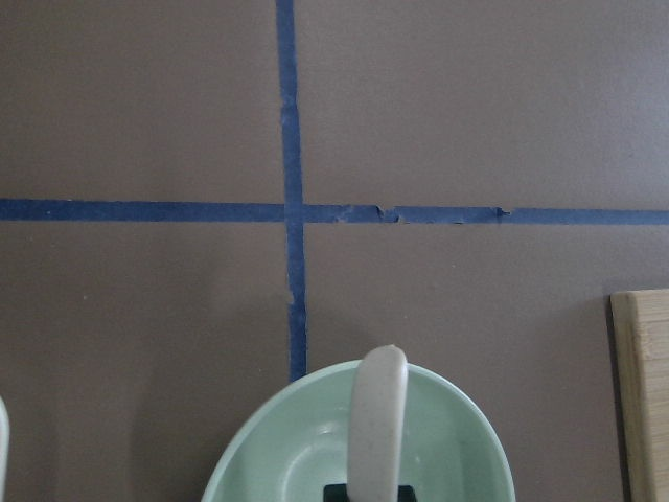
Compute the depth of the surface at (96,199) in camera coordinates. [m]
0.228
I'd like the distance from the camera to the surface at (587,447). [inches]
11.5
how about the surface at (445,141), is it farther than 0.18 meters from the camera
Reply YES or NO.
YES
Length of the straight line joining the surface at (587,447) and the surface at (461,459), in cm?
11.7
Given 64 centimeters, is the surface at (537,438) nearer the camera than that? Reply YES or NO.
YES
